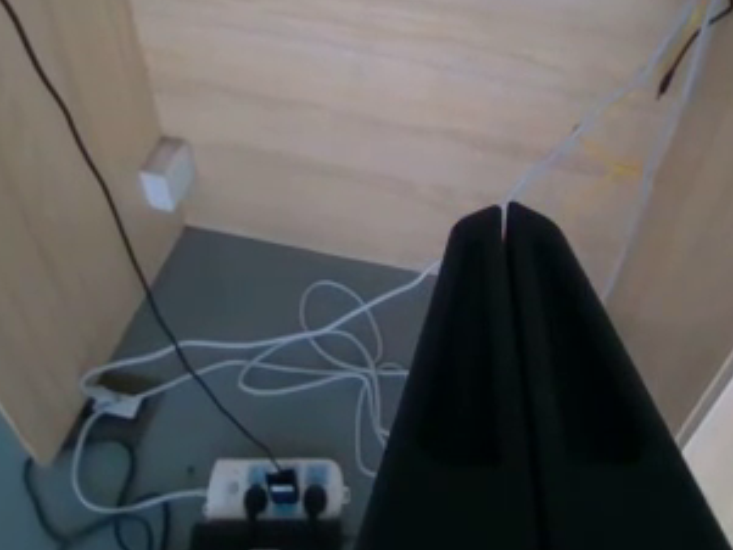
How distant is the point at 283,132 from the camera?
46.10 inches

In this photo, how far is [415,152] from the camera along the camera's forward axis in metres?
1.138

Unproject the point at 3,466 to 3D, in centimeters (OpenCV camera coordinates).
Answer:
(-48.1, 25.8, 115.8)

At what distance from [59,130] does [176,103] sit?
23.2 centimetres

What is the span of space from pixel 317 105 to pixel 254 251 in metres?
0.329

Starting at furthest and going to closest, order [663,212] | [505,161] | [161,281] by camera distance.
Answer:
[161,281] → [505,161] → [663,212]

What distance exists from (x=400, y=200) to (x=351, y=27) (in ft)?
0.972

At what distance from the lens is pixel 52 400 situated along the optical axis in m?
1.103

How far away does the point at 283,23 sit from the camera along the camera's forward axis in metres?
1.026

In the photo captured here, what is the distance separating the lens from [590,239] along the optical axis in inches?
46.67

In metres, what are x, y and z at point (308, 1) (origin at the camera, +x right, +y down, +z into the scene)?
(-0.066, -0.331, 0.992)

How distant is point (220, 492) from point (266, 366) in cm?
20.9

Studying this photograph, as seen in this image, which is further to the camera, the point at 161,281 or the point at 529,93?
the point at 161,281

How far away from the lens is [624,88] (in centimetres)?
97.2

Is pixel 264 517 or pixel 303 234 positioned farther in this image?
pixel 303 234

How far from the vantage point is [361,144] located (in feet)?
3.781

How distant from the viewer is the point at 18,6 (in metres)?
0.845

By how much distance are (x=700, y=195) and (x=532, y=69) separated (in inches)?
11.76

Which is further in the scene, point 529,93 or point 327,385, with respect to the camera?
point 327,385

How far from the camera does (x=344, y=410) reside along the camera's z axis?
1.194m

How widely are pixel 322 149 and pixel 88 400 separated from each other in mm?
484

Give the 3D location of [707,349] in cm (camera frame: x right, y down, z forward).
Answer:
(29.1, 6.4, 66.3)

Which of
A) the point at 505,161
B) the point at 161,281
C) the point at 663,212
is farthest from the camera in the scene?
the point at 161,281
